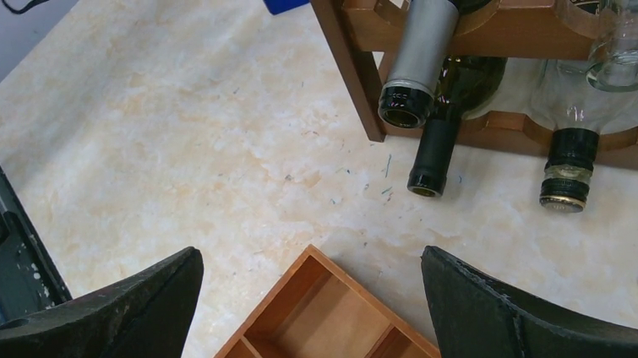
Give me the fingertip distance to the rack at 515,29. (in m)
0.166 m away.

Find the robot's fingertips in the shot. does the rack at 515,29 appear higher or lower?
The rack at 515,29 is higher in the shot.

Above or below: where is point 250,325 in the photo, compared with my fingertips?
Point 250,325 appears below the fingertips in the photo.

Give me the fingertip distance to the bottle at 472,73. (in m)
0.222 m away.

